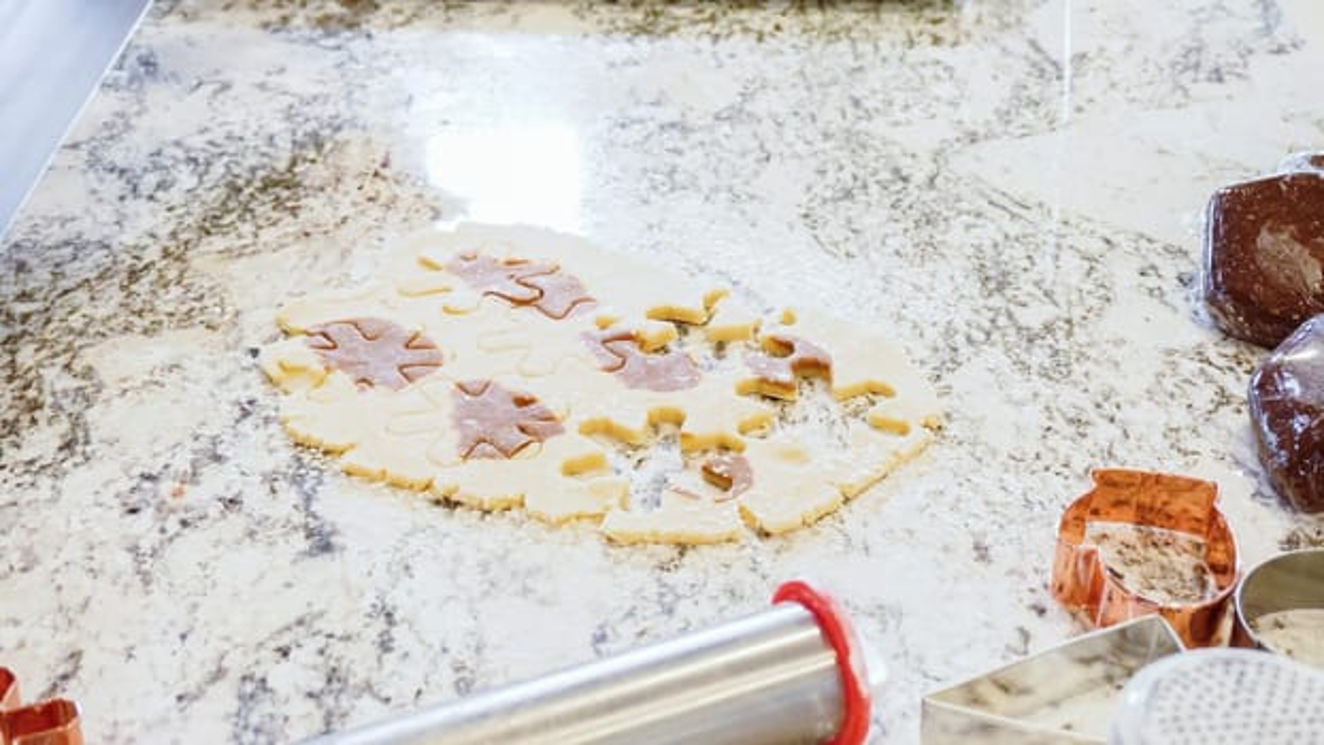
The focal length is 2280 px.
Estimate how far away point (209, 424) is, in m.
1.073
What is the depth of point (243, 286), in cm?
117.1
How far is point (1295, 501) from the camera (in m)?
1.011
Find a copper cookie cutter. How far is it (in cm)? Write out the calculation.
Position in the image: (1146, 514)
Edges: (1061, 522), (1235, 582)
Size in the image = √((1235 - 1061)² + (582 - 522)²) = 184 px
Real size ≈ 8.0 cm
Distance = focal length × real size / size in the image = 2280 × 8.0 / 184 = 99.1 cm
